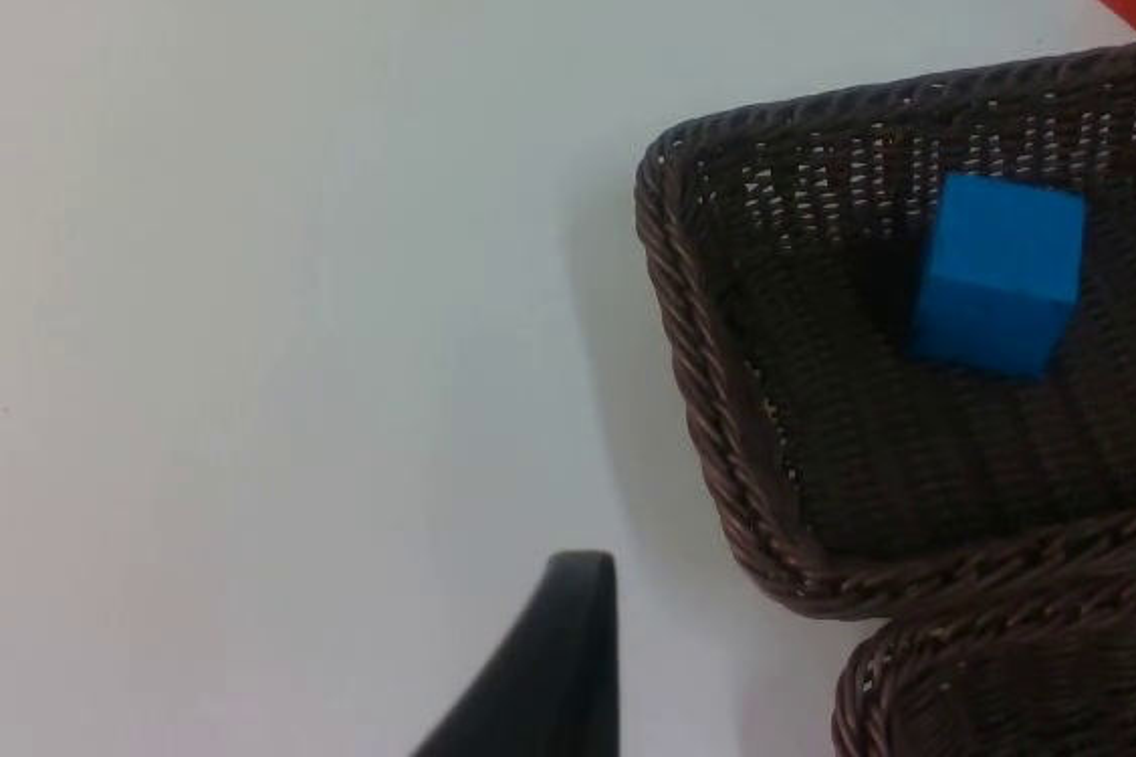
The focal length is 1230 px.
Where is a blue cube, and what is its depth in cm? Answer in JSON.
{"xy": [999, 277], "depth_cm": 42.4}
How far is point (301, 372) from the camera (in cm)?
47.4
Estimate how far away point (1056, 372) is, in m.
0.466
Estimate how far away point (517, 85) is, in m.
0.552
